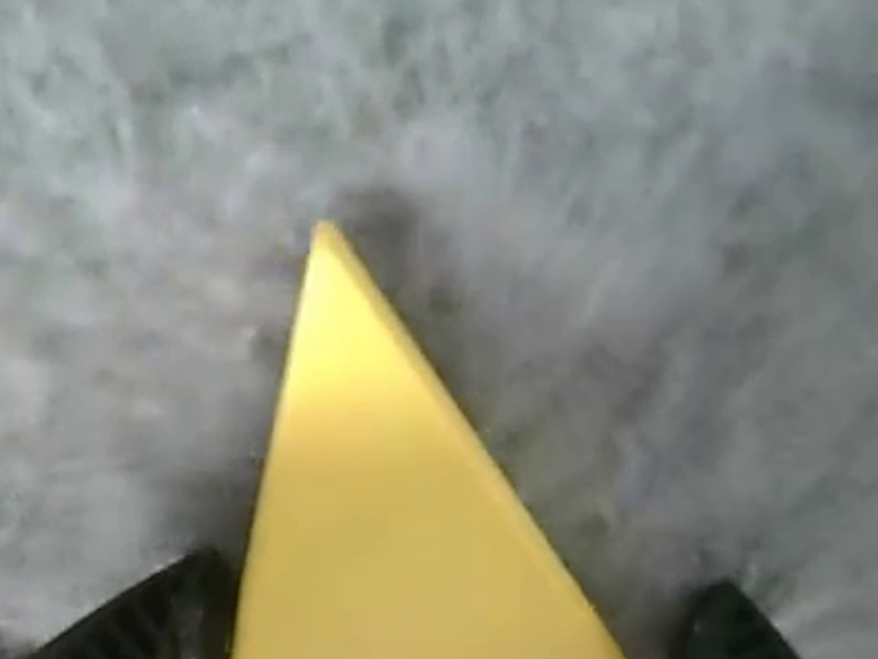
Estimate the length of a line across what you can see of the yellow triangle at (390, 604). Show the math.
Real size ~ 4.2 cm
Opposite edges: (243, 575), (618, 651)
Apparent size = sqrt((618 - 243)**2 + (651 - 575)**2) = 383 px
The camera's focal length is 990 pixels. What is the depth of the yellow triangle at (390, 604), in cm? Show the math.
Distance = focal length * real size / apparent size = 990 * 4.2 / 383 = 10.9 cm
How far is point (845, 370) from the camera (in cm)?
9.9
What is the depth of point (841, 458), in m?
0.104
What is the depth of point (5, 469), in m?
0.109
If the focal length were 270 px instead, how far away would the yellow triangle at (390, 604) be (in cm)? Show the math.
Distance = focal length * real size / apparent size = 270 * 4.2 / 383 = 3.0 cm
